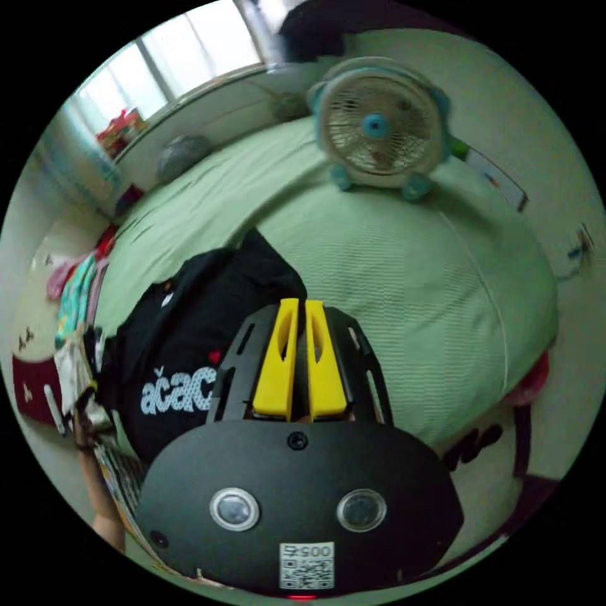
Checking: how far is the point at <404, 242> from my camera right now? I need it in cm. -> 27.1 centimetres
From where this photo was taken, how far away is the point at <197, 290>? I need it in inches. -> 12.9 inches
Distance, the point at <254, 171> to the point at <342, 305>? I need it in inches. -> 22.6 inches
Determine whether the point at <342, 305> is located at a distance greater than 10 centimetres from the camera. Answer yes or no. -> Yes
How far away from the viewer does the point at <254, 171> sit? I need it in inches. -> 19.6 inches
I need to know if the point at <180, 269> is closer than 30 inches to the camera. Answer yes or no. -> Yes
